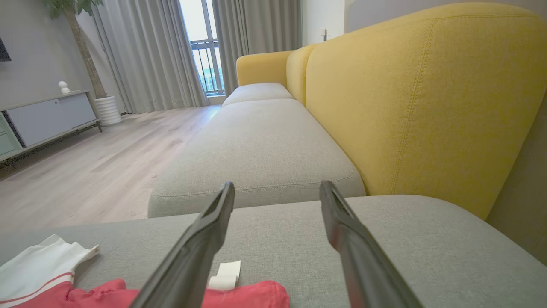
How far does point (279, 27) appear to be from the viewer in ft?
9.993

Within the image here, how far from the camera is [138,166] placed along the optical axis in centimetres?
150.7

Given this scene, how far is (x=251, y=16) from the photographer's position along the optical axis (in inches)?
116.90

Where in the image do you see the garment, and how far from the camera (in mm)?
(239, 297), 194 mm

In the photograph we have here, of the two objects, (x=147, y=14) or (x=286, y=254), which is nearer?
(x=286, y=254)

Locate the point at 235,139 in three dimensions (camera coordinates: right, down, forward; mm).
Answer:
(-129, -107, 707)

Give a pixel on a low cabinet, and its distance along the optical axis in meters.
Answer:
(51,115), 1.885 meters

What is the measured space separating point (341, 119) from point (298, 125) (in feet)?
0.546

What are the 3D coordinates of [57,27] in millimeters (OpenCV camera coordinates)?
(-2561, -1706, 2307)

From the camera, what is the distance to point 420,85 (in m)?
0.379

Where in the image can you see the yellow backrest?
(419,107)

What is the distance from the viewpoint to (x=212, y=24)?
3.118 meters

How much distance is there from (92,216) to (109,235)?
931mm

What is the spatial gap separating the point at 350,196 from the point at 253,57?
243.8 cm

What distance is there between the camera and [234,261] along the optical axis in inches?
10.18

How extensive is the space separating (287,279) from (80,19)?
3.978 m

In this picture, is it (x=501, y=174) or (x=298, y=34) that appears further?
(x=298, y=34)

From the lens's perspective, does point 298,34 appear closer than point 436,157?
No

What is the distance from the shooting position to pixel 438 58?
1.165 feet

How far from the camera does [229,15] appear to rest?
2.951 m
